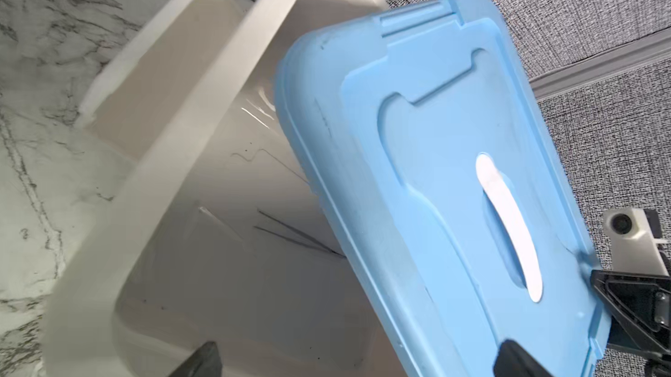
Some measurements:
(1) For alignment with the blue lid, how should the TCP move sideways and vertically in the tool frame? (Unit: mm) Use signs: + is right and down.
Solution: (30, -45)
